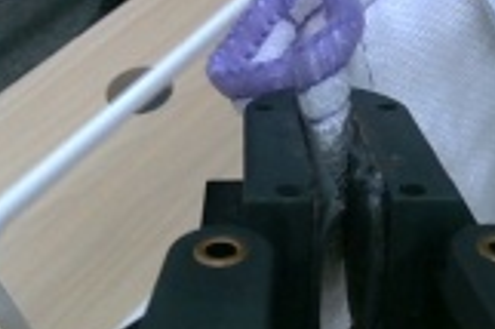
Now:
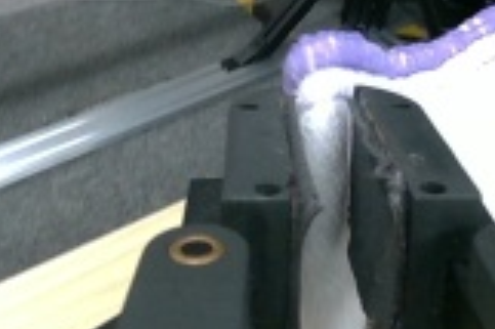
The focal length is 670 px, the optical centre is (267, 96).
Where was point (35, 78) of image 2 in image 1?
out of view
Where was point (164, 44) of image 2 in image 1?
[21, 38]
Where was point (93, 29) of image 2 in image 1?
out of view
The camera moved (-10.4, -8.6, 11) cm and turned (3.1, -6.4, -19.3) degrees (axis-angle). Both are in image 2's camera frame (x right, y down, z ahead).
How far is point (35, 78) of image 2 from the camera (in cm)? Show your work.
Match in image 1: out of view, so can't triangulate
Estimated depth: about 132.2 cm
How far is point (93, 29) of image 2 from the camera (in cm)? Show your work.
Match in image 1: out of view, so can't triangulate
Estimated depth: about 145.1 cm
